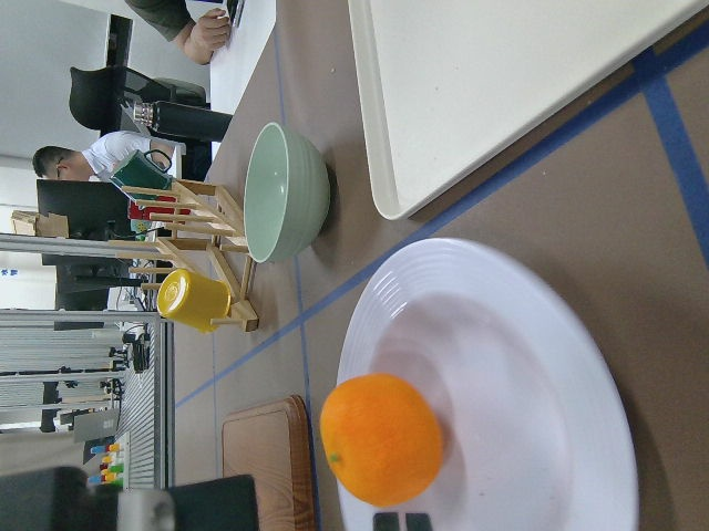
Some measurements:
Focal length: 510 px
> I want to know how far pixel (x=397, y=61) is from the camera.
around 0.387 m
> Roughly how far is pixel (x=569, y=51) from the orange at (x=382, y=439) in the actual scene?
around 0.219 m
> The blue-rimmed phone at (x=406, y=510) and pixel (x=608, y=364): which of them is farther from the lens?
I don't see the blue-rimmed phone anywhere in the frame.
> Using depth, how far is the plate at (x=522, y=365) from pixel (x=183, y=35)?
around 1.582 m
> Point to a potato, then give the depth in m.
I can't find the potato in this picture.
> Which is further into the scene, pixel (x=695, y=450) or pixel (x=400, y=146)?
pixel (x=400, y=146)
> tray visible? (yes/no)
yes
